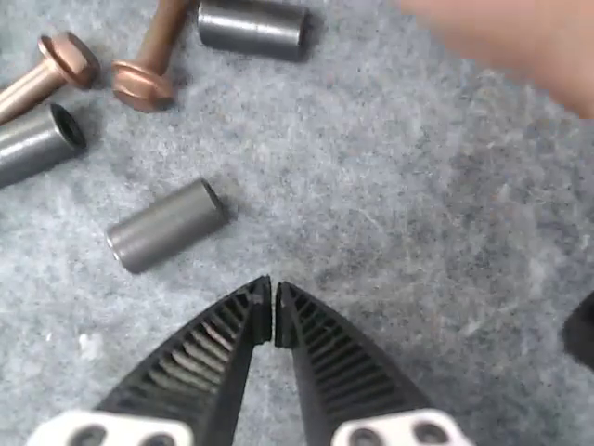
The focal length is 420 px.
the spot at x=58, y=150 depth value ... 14.7 centimeters
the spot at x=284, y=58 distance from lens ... 15.2 centimeters
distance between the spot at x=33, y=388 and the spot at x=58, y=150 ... 8.2 centimeters
